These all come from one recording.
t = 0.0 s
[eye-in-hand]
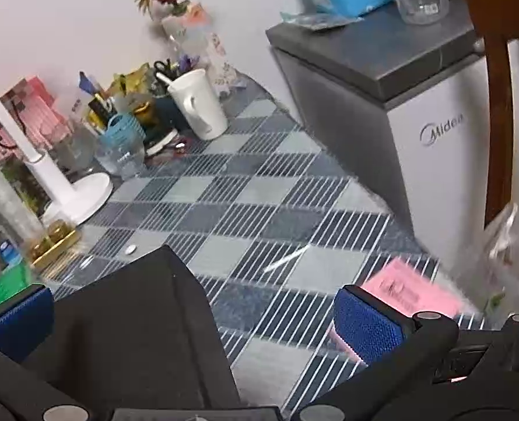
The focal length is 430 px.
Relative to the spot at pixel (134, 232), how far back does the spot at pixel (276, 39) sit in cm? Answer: 30.6
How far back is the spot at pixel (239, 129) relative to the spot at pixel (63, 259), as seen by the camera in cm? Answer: 11.2
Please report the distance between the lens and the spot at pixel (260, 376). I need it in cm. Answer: 40.4
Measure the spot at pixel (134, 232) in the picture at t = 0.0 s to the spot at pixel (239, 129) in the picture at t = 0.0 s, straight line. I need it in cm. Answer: 28.6
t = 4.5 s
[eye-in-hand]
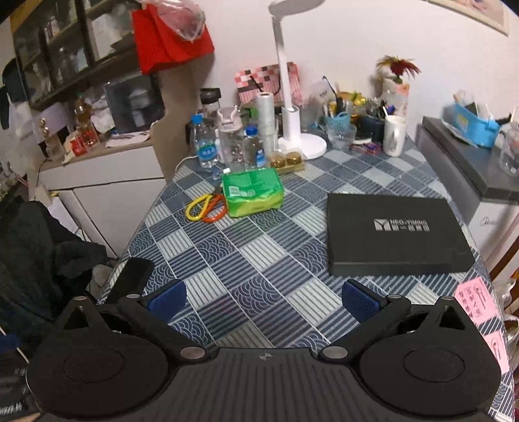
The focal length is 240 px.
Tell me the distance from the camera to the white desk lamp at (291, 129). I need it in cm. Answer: 75.4
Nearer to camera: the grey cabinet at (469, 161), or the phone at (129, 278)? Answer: phone
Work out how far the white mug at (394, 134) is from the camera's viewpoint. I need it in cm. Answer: 65.2
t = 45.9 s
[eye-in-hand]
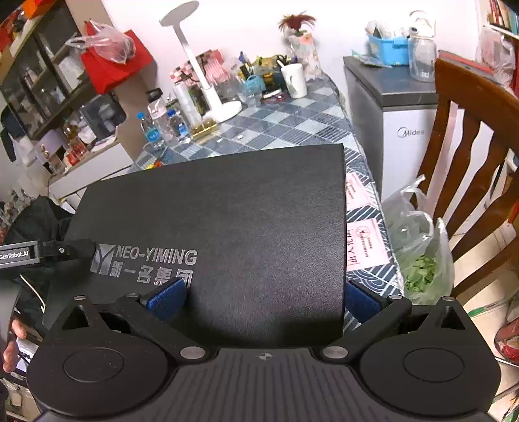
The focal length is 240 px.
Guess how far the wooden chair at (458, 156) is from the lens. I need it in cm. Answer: 43.1
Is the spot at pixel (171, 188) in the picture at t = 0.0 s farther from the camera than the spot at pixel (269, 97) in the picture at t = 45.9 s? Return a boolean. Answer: false
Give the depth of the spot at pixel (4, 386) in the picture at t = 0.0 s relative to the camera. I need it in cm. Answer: 5.8
